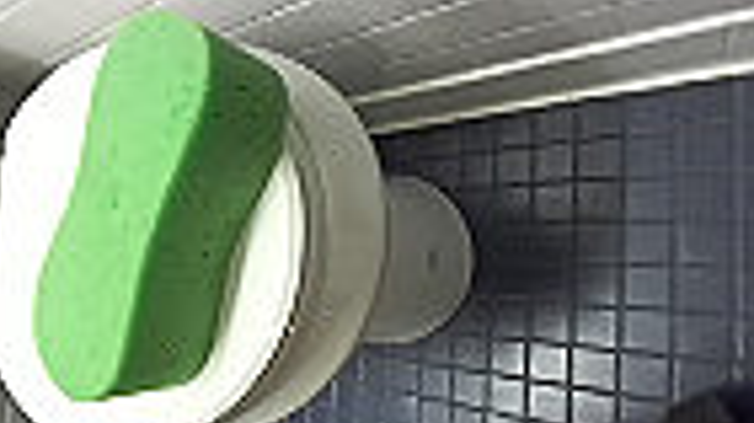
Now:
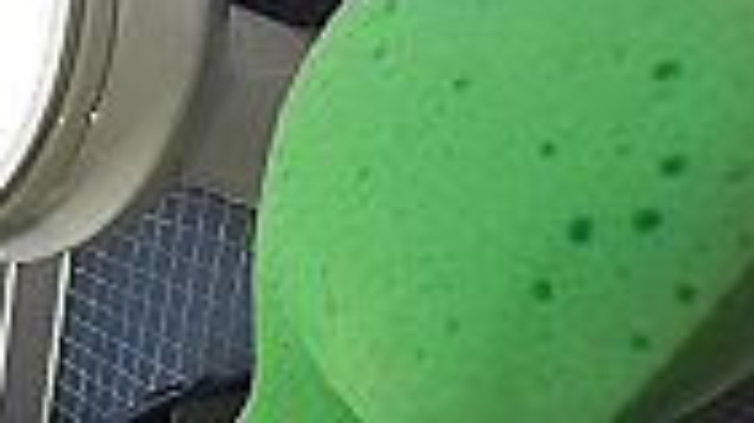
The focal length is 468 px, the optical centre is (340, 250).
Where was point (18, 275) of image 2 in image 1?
out of view
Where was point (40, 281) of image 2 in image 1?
out of view
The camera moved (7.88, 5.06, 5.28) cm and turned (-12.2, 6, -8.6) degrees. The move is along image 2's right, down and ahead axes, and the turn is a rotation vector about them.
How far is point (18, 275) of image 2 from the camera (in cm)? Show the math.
Match in image 1: out of view, so can't triangulate
Depth ≈ 91.8 cm
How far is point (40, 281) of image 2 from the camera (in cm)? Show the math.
Match in image 1: out of view, so can't triangulate
Depth ≈ 95.2 cm
